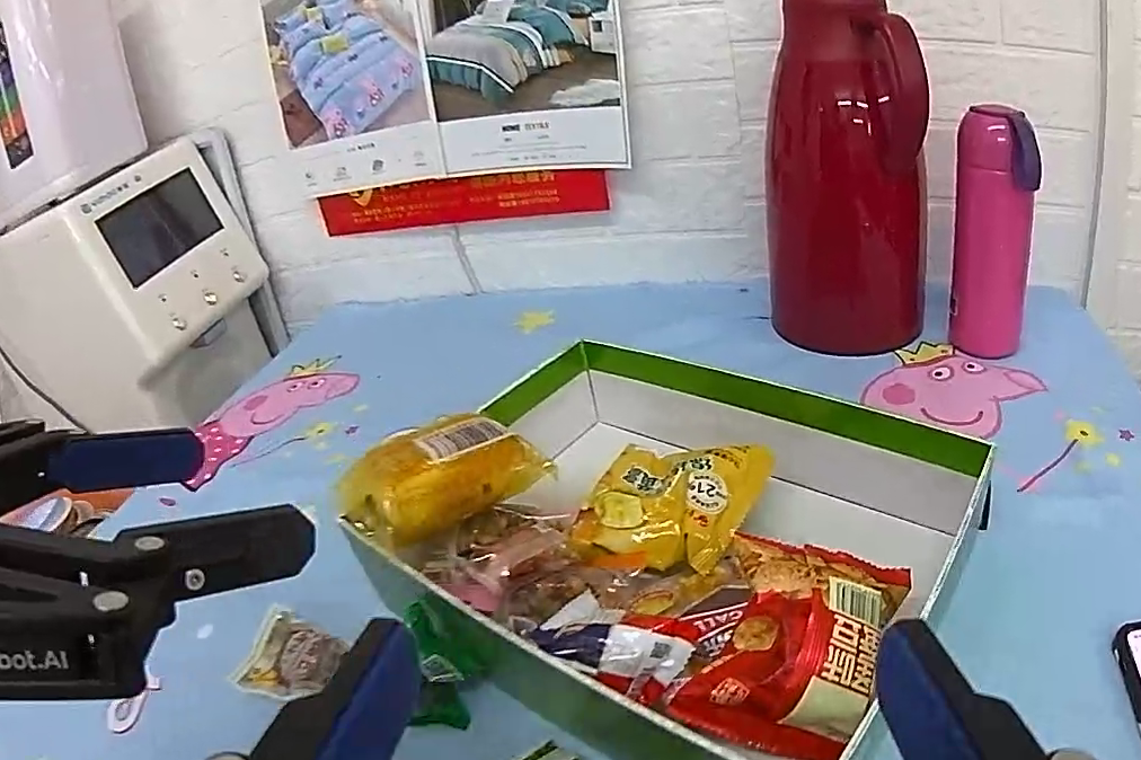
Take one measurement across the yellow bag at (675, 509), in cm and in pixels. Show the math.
True span ≈ 9.3 cm
Edge pixels: (583, 509), (750, 509)
Span in pixels = 750 - 583 = 167 px
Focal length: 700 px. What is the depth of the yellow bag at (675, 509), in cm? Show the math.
Distance = focal length · true span / span in pixels = 700 · 9.3 / 167 = 39.0 cm
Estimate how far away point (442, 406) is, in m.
0.568
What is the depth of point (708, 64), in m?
0.560
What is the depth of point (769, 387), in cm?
39.4
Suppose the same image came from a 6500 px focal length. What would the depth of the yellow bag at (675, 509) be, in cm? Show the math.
Distance = focal length · true span / span in pixels = 6500 · 9.3 / 167 = 362.0 cm
